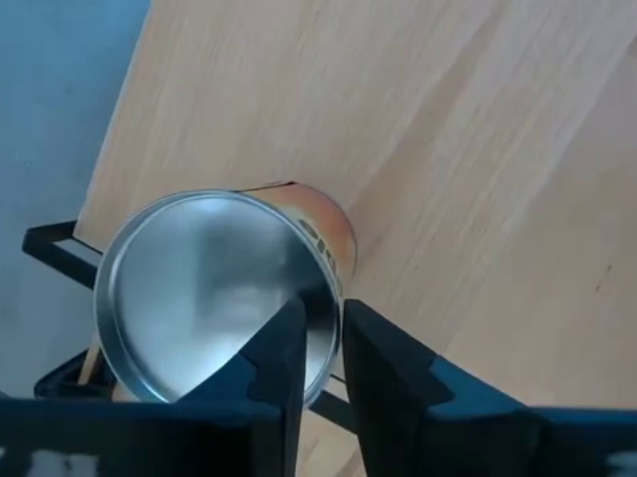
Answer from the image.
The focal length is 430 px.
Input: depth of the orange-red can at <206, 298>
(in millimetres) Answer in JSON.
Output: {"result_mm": 119}
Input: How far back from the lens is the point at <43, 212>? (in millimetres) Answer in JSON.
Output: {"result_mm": 1351}
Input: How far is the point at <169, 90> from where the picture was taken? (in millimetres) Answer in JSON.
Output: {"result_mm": 201}
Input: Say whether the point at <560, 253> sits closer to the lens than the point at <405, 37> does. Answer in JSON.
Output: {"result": false}
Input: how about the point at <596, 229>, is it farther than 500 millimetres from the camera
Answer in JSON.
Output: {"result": false}
